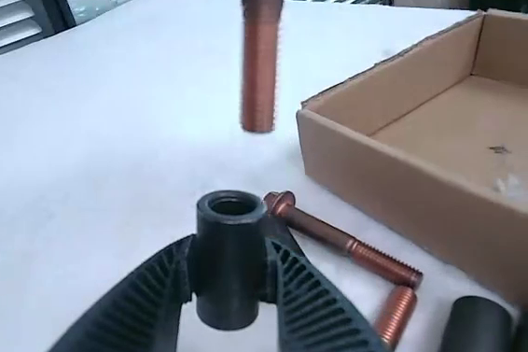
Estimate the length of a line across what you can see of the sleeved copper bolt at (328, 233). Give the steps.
Actual span ≈ 7.3 cm
Endpoints: (267, 195), (416, 287)
Span in pixels = √((416 - 267)² + (287 - 195)²) = 175 px
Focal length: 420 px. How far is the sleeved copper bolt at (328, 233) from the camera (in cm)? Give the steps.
Depth = focal length × actual span / span in pixels = 420 × 7.3 / 175 = 17.5 cm
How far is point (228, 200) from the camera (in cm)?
12.3
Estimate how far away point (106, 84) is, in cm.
37.3
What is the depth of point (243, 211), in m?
0.124
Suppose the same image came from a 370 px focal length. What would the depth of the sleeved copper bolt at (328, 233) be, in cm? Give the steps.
Depth = focal length × actual span / span in pixels = 370 × 7.3 / 175 = 15.4 cm
